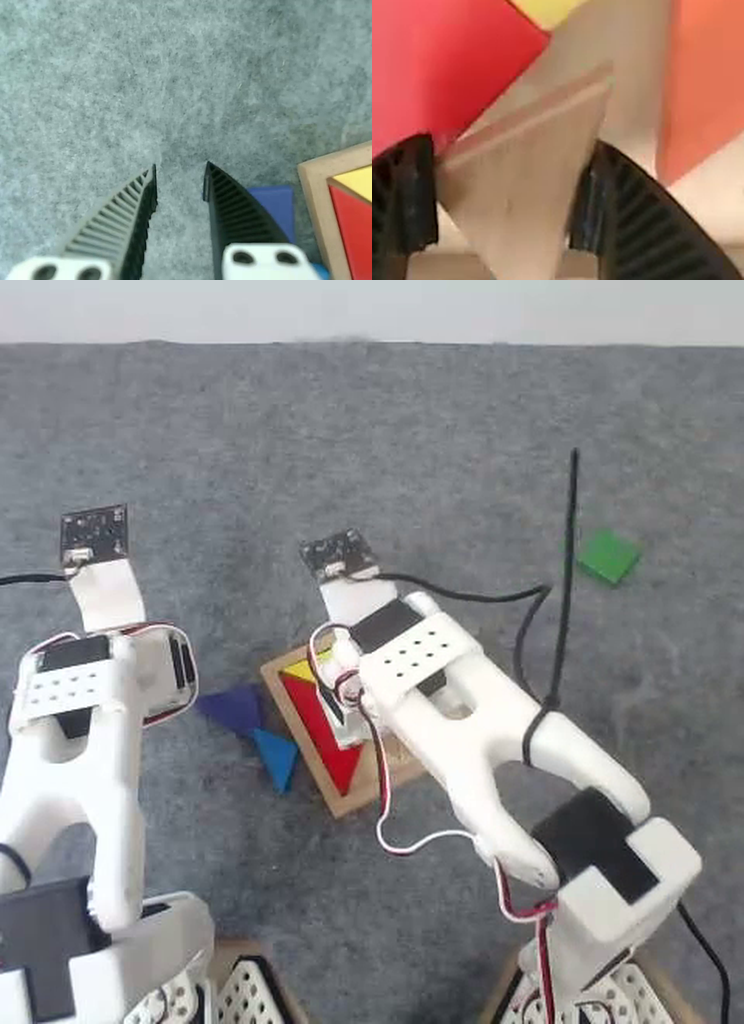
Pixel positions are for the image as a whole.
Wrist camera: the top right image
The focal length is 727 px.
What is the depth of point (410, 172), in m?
0.114
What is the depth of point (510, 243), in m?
0.126
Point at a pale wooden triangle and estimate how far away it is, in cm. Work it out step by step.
Pixel: (524, 140)
Edge pixels: (442, 156), (574, 195)
Size in the image = √((574 − 442)² + (195 − 156)²) = 138 px
Real size ≈ 2.5 cm
Distance from the camera = focal length × real size ÷ size in the image = 727 × 2.5 ÷ 138 = 13.2 cm
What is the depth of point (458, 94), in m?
0.134
